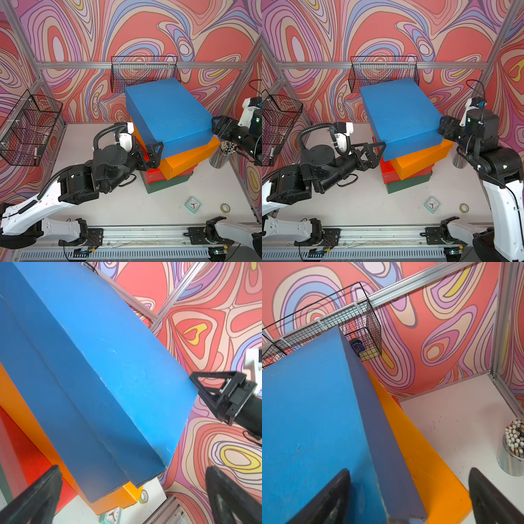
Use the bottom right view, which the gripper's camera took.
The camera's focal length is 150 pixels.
Relative distance to fingertips: is the blue lid located at (276,432) or the orange box located at (425,472) closer?
Answer:
The orange box
